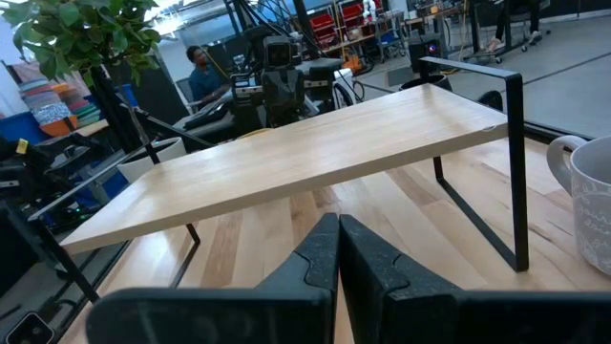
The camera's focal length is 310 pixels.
What distance is the grey mug at <584, 177> from the camera at?
8.8 inches
Tell me whether the grey mug at <584, 177> is left or right of the end effector.
Right
